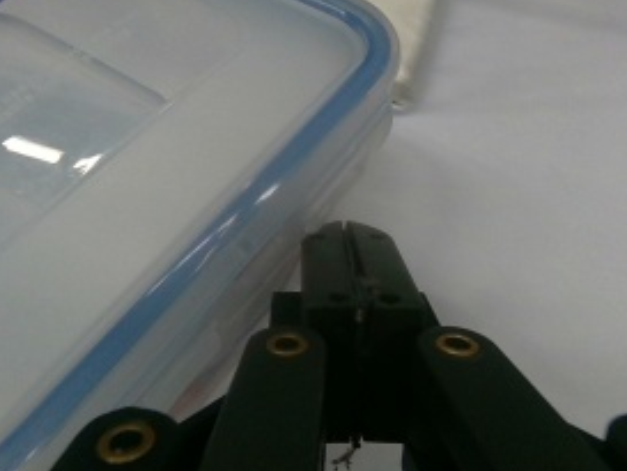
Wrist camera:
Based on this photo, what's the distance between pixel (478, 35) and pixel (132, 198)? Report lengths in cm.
17.0

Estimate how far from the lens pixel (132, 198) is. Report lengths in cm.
16.5

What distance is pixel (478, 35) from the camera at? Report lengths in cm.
23.1

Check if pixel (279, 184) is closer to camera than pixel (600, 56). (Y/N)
Y

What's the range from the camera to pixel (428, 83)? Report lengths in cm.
21.6

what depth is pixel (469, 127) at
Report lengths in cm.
20.1

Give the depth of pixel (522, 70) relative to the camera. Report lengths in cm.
21.8

